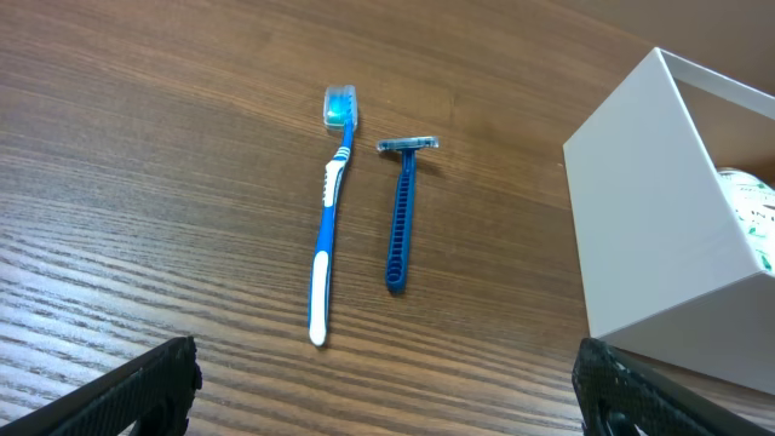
Q: How far would my fingertips travel in a straight line to get to the blue disposable razor located at (407,145)? Measure in cm. Round it. Digits only.
A: 20
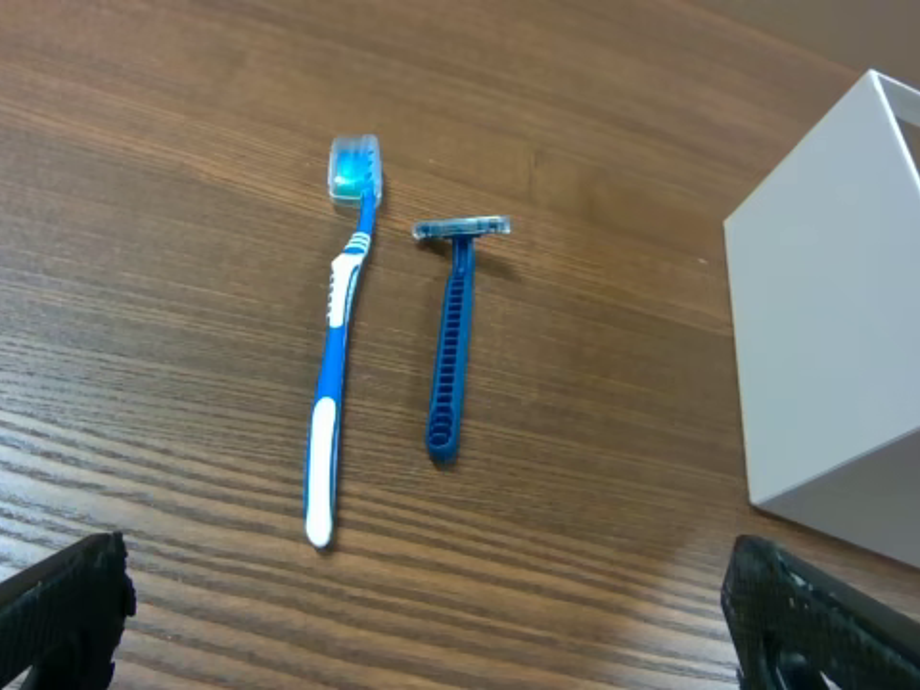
Q: How far would my fingertips travel in a straight line to get to the blue disposable razor located at (460,230)? Measure in cm. Round it. Digits only.
A: 20
